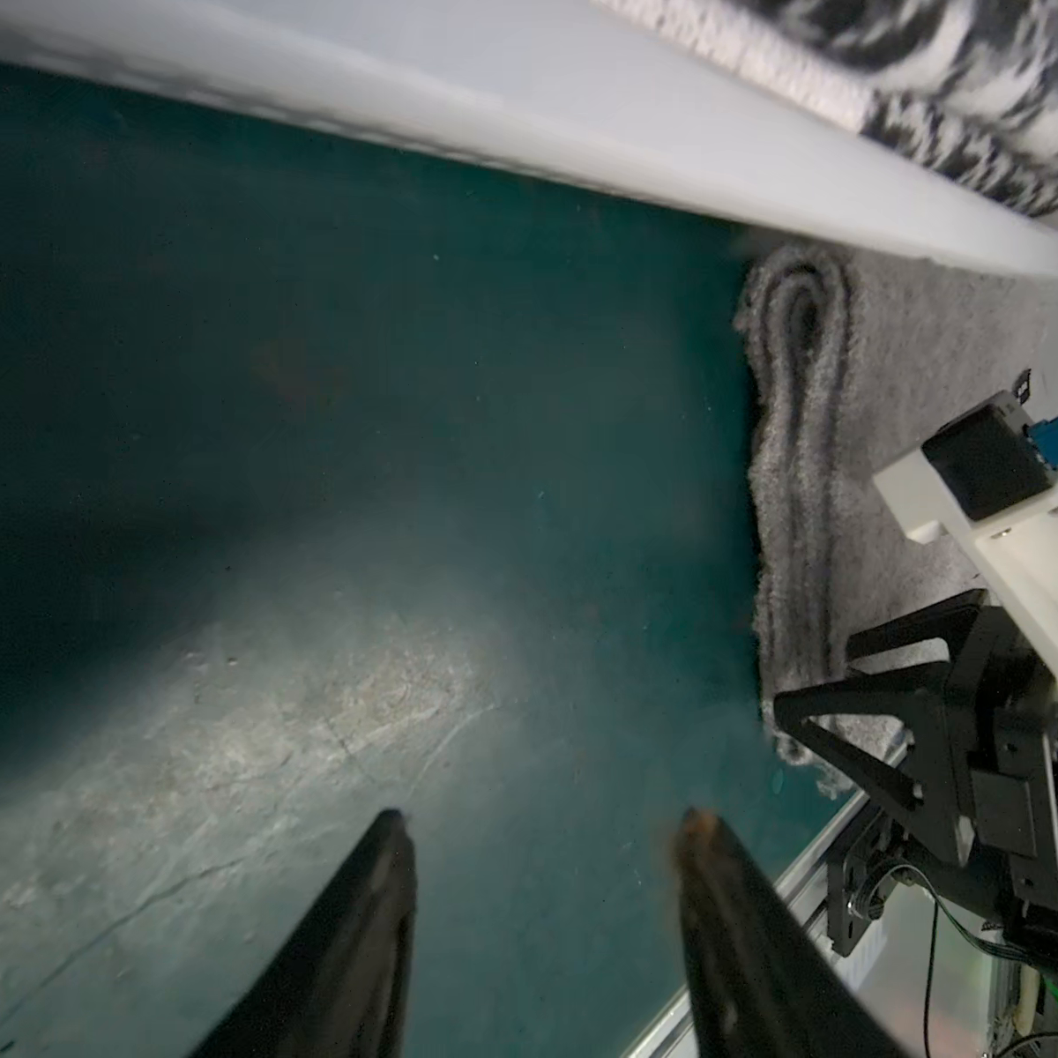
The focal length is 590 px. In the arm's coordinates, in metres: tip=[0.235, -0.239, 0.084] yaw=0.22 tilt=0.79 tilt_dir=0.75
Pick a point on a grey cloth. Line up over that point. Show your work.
Grey cloth: at (880, 339)
Where the gripper would land: (361, 706)
Gap right in the picture ≈ 0.214 m
Gap up in the picture ≈ 0.105 m
Picture right, in the arm's axes = (cos(yaw), sin(yaw)) = (cos(0.22), sin(0.22)) = (0.976, 0.218)
Picture up, in the arm's axes = (-sin(yaw), cos(yaw)) = (-0.218, 0.976)
Move = gap right × picture right + gap up × picture up = 0.214 × (0.976, 0.218) + 0.105 × (-0.218, 0.976) = (0.186, 0.149) m
New position = tip + move = (0.235, -0.239) + (0.186, 0.149) = (0.421, -0.090) m
Distance to move = √(0.186² + 0.149²) = 0.238 m
Already lined up (within 0.02 m)? 0.238 ≥ 0.02, so no
